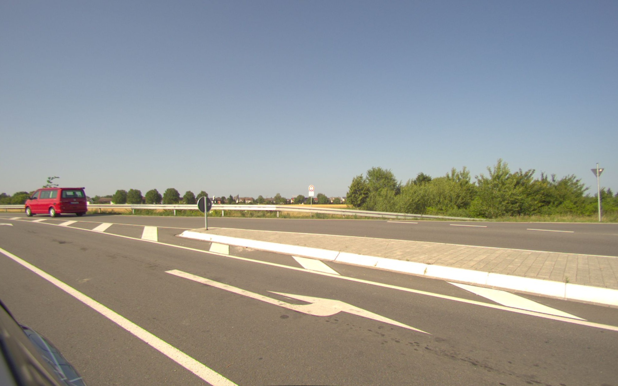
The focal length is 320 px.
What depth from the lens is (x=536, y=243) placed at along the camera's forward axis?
31.3ft

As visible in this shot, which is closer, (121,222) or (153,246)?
(153,246)

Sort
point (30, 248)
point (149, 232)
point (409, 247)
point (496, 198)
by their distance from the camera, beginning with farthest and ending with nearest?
point (496, 198) → point (149, 232) → point (30, 248) → point (409, 247)

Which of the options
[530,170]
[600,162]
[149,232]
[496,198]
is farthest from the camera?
[530,170]

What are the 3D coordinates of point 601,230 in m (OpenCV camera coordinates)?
(12.00, 1.50, 12.98)

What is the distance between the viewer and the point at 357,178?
34939 millimetres

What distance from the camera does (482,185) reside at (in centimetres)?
3105

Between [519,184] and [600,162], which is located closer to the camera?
[600,162]

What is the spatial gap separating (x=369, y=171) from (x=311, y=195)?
41.6 meters

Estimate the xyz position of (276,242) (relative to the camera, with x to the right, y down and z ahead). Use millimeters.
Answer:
(-762, 1362, 8853)

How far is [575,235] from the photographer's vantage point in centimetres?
1135

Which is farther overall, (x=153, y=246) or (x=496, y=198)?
(x=496, y=198)

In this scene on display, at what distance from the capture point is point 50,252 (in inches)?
336

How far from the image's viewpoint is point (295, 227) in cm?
1420

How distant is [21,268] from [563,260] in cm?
1091

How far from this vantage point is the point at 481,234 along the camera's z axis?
1147 centimetres

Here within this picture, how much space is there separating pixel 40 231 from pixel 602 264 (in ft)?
60.3

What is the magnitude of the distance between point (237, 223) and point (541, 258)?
42.9ft

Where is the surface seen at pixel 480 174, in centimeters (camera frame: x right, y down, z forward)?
(1720, -169, 3134)

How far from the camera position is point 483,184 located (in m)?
31.0

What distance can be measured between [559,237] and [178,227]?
49.2 ft

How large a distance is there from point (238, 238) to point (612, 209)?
38688 mm

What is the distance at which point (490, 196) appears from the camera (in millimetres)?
30679
